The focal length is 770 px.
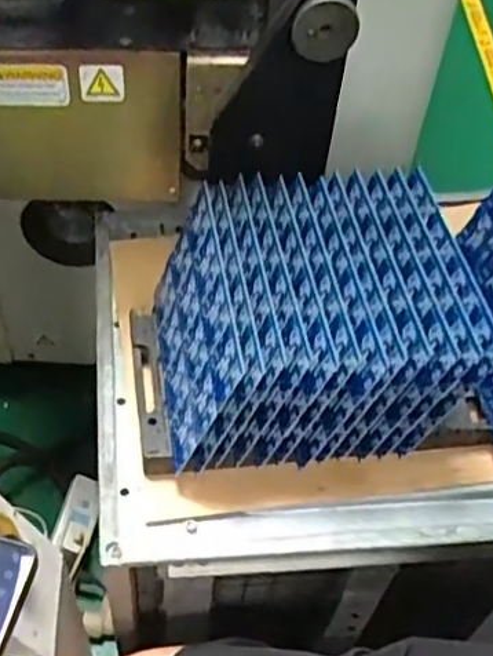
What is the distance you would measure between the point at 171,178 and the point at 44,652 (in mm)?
464

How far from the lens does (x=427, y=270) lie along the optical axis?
22.89 inches

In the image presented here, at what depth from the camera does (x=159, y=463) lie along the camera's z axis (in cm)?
60.8

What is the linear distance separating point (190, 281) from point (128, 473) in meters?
0.164

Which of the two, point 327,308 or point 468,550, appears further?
point 468,550

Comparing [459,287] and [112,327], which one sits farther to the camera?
[112,327]

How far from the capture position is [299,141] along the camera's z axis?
2.291 ft

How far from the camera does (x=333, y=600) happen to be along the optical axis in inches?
31.17

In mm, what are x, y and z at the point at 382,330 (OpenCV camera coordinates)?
(92, 2, 542)

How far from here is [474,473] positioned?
2.118 feet

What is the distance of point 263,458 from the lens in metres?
0.603

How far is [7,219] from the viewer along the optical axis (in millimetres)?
1040

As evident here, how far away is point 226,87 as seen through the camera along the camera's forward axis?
0.669m

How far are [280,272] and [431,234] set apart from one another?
0.406 ft

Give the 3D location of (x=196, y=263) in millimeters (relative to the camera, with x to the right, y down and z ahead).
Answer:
(-40, -50, 610)

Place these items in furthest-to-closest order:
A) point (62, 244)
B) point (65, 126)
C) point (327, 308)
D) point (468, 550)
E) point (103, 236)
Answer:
point (62, 244)
point (103, 236)
point (65, 126)
point (468, 550)
point (327, 308)

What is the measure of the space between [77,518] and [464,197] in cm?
71.7

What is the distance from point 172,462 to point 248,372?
0.442 ft

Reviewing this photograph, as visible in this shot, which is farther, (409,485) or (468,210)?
(468,210)

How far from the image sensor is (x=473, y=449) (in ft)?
2.141

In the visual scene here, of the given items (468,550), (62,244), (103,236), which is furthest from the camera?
(62,244)

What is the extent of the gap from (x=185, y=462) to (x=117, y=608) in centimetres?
18.2

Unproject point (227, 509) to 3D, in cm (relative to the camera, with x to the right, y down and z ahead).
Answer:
(-1.5, 14.4, 60.7)
